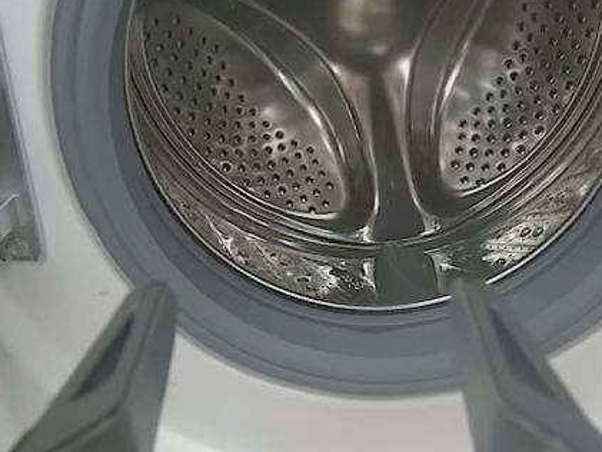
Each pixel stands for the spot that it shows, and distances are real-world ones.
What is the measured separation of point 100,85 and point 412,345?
0.773ft

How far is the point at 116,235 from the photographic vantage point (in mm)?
394

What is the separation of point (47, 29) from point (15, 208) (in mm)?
97

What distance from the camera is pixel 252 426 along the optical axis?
1.463ft

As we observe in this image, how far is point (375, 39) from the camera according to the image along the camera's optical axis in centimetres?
71.4

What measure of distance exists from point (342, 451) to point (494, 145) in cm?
43.2

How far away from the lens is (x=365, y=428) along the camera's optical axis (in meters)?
0.441

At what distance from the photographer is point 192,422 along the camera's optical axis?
1.465 ft

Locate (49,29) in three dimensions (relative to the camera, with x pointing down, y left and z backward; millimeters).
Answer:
(-96, 123, -352)

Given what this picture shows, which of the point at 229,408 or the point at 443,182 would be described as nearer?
the point at 229,408

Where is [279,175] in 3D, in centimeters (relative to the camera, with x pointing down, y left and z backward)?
(-5.5, 2.5, -78.9)

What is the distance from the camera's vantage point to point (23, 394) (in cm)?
42.3

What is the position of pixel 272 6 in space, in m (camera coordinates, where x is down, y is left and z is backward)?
(-0.214, 0.029, -0.702)

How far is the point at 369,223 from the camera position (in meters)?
0.800

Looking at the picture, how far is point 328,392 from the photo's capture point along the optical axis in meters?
0.434

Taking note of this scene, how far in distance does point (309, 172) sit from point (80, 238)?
1.349 ft

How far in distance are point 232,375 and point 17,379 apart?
0.415ft

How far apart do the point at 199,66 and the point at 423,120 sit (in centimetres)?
24.3

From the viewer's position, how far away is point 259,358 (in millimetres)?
423
